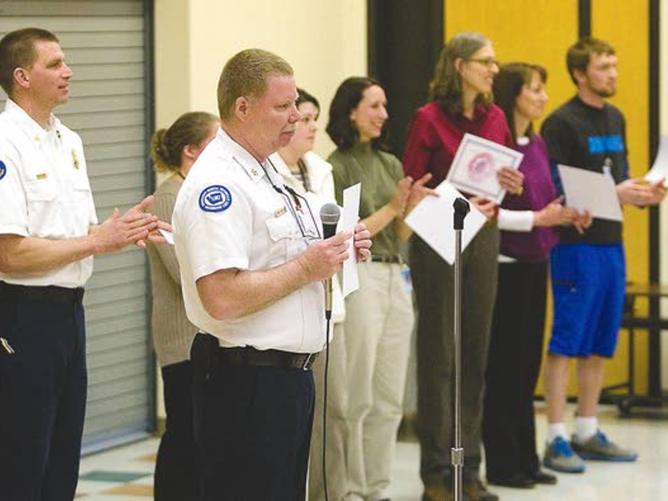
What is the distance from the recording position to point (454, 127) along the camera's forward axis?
10.6 m

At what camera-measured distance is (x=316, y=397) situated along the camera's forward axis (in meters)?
9.53

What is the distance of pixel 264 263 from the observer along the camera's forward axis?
625 centimetres

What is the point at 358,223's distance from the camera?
6.99 meters

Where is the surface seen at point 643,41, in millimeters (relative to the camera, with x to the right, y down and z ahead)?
(1730, -1169, 15019)

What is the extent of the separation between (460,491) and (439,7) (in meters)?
7.84

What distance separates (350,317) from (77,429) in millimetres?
2265

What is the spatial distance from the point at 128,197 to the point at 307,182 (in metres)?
3.44

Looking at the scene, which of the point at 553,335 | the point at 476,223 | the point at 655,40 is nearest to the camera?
the point at 476,223

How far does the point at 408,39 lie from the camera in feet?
52.0

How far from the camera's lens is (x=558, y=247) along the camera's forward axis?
12420mm

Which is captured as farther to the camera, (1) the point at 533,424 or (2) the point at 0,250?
(1) the point at 533,424

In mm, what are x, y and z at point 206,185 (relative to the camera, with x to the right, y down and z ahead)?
(-291, -147, 6131)

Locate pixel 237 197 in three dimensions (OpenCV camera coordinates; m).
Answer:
(-0.22, -0.12, 6.13)

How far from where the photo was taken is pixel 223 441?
6301 mm

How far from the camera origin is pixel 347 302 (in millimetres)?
9984

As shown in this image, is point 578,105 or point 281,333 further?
point 578,105

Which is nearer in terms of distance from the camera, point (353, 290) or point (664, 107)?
point (353, 290)

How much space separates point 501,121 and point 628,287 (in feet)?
13.6

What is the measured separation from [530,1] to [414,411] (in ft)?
10.6

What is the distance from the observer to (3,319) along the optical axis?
753cm

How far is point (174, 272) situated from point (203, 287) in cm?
269

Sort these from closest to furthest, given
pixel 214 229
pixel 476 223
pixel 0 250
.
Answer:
pixel 214 229
pixel 0 250
pixel 476 223
